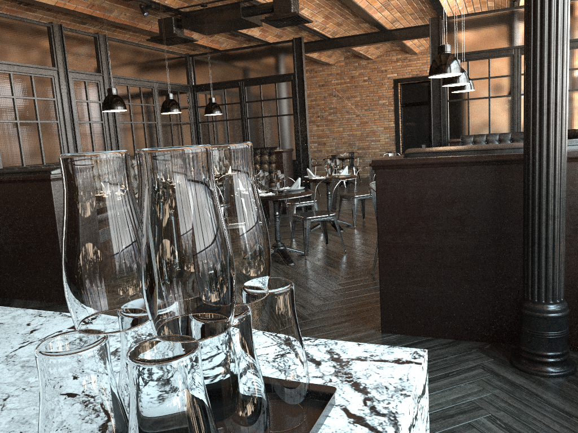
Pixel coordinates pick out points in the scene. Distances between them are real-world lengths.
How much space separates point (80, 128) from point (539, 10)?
6439 millimetres

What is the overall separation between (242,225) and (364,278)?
4.11m

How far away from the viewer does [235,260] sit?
0.63 meters

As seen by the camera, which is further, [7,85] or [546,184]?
[7,85]

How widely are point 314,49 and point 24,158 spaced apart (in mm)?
7108

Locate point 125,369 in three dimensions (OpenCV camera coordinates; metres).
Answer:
(-0.21, 0.20, 0.65)

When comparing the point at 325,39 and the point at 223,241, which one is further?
the point at 325,39

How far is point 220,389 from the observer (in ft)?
1.99

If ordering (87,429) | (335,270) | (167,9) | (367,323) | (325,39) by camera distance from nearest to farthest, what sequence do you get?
(87,429)
(367,323)
(335,270)
(167,9)
(325,39)

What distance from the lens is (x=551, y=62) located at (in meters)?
2.43

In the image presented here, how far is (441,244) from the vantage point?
309 centimetres

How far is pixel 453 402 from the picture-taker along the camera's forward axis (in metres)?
2.44

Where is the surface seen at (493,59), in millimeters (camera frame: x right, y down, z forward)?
(3169, -2441, 7773)

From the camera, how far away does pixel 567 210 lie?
279cm

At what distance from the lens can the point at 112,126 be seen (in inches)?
309

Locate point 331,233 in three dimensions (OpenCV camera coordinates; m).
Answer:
(0.59, 0.24, 6.89)

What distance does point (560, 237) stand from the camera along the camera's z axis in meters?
2.57

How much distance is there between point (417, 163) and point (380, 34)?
8654 millimetres

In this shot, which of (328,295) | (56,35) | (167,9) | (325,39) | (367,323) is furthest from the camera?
(325,39)

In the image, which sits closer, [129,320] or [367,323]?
[129,320]

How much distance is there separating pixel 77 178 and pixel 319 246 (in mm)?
5638

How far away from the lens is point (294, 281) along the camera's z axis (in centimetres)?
469

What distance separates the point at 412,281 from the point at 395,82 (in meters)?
12.5
